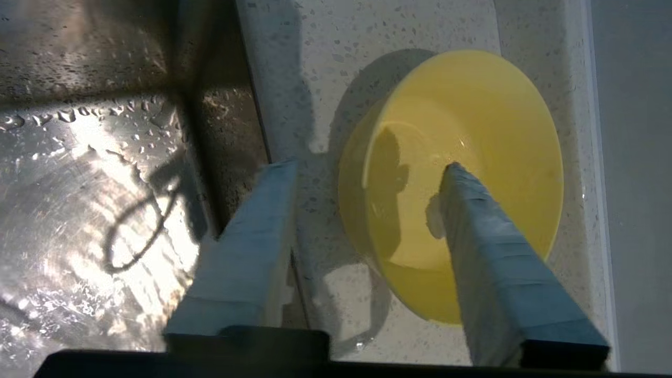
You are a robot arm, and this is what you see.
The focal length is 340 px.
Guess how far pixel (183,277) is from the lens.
0.37 metres.
